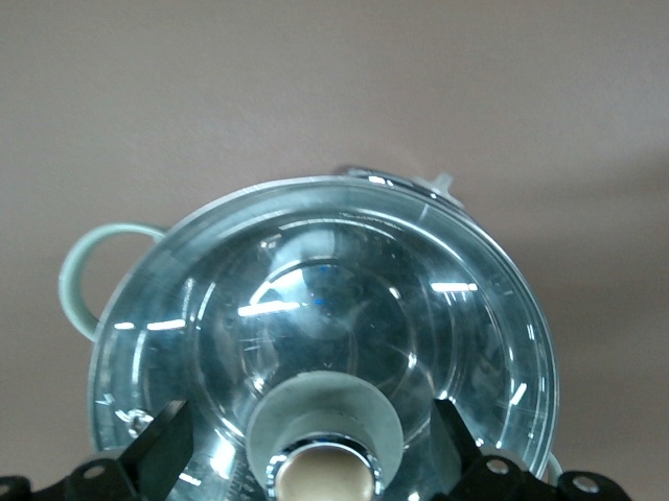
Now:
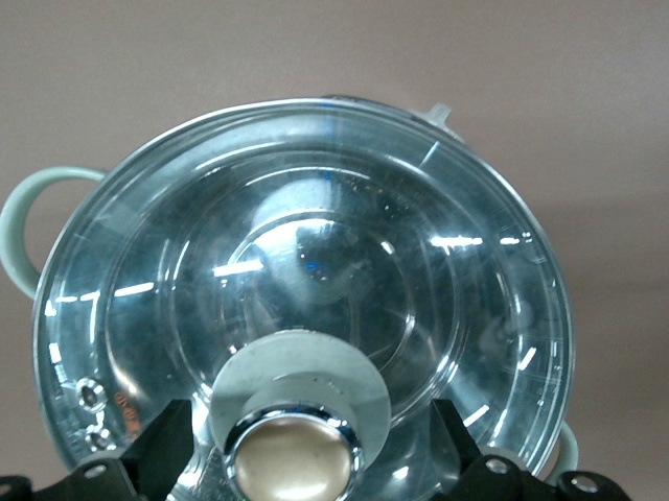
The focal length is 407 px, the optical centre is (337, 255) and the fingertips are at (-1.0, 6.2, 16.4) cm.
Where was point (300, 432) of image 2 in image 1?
[331, 459]
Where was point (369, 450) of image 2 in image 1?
[386, 475]
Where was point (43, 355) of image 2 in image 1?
[98, 389]
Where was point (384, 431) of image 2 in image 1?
[397, 458]
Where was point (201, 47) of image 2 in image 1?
[229, 108]
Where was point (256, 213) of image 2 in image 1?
[274, 260]
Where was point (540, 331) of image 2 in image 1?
[530, 368]
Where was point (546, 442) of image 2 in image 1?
[536, 469]
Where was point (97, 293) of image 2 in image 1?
[145, 334]
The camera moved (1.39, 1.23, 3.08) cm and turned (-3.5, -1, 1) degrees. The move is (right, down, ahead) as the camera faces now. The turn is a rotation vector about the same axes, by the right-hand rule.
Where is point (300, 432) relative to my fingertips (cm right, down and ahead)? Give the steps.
Match in image 1: (331, 459)
Lens distortion: small
Without the rotation = (331, 459) rotated by (3.5, 1, -1) degrees = (341, 429)
Disparity in x = 341 - 300 = 41 px
Pixels from centre = 341 - 337 = 4 px
Depth = (focal length × move right - pixels from centre × move ahead) / disparity = (407 × 1.39 - 4 × 3.08) / 41 = (565.73 - 12.32) / 41 = 553.41 / 41 = 13.5 cm
Right of the camera = (x - centre x) × depth / focal length = (300 - 337) × 13.5 / 407 = -1.2 cm
Down from the camera = (y - centre y) × depth / focal length = (432 - 255) × 13.5 / 407 = 5.9 cm
From the fingertips = (right, down, depth) - fingertips = (-1.2, 5.9, 13.5) - (-1.0, 6.2, 16.4) = (-0.2, -0.3, -2.9) cm
Between the fingers? maybe
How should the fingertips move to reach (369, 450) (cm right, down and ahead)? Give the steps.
Match in image 1: (386, 475)
Lens distortion: small
Without the rotation = (386, 475) rotated by (3.5, 1, -1) degrees = (395, 443)
Disparity in x = 395 - 369 = 26 px
Pixels from centre = 395 - 337 = 58 px
Depth = (focal length × move right - pixels from centre × move ahead) / disparity = (407 × 1.39 - 58 × 3.08) / 26 = (565.73 - 178.64) / 26 = 387.09 / 26 = 14.9 cm
Right of the camera = (x - centre x) × depth / focal length = (369 - 337) × 14.9 / 407 = 1.2 cm
Down from the camera = (y - centre y) × depth / focal length = (450 - 255) × 14.9 / 407 = 7.1 cm
From the fingertips = (right, down, depth) - fingertips = (1.2, 7.1, 14.9) - (-1.0, 6.2, 16.4) = (2.2, 0.9, -1.5) cm
Between the fingers? maybe
